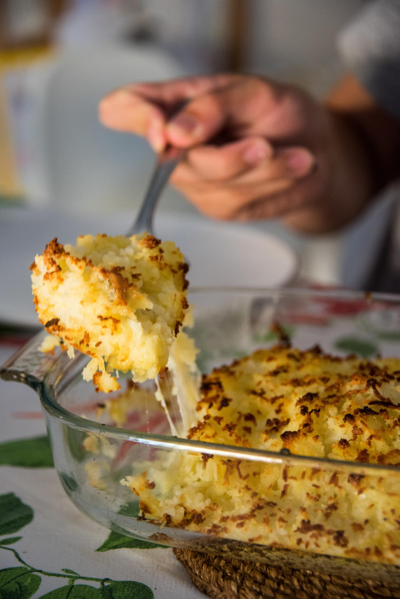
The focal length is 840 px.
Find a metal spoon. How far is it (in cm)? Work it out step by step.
Pixel: (156, 188)
Opposite edges: (128, 236), (174, 148)
Size in the image = sqrt((174 - 128)**2 + (236 - 148)**2) = 99 px
Physical size ~ 5.5 cm
Distance = focal length * physical size / size in the image = 840 * 5.5 / 99 = 46.7 cm
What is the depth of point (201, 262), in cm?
58.7
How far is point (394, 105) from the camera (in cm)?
63.5
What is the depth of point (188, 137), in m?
0.461
